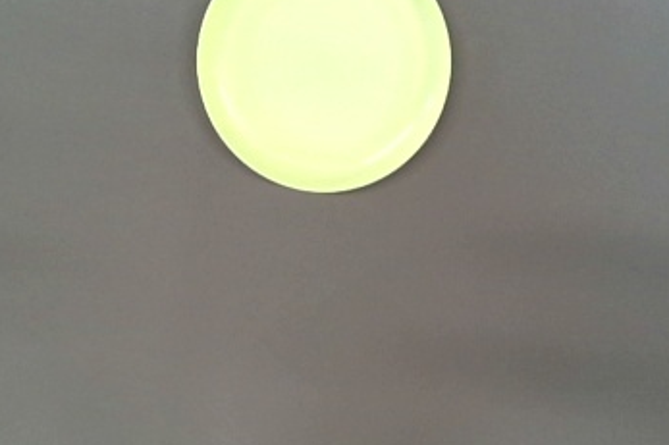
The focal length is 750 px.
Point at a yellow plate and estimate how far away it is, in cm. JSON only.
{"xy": [322, 51], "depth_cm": 55.2}
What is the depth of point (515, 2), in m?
0.537
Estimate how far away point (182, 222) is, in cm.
60.2
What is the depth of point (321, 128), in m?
0.570
